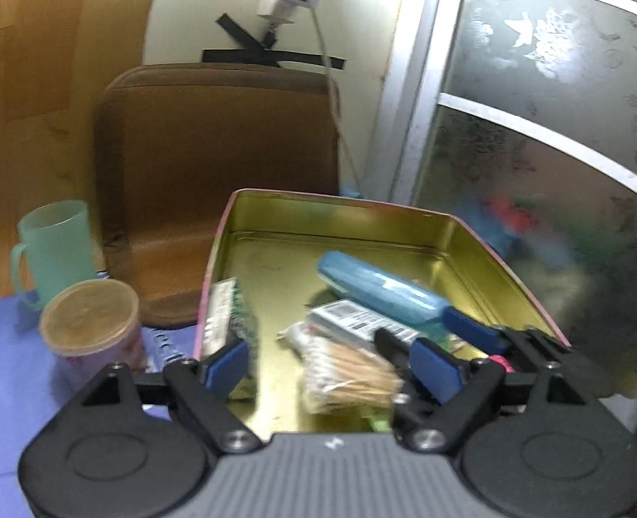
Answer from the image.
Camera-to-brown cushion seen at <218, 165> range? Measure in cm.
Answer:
38.5
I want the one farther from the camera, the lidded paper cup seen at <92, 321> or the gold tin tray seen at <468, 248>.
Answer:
gold tin tray
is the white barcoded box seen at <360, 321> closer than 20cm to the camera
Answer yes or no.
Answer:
no
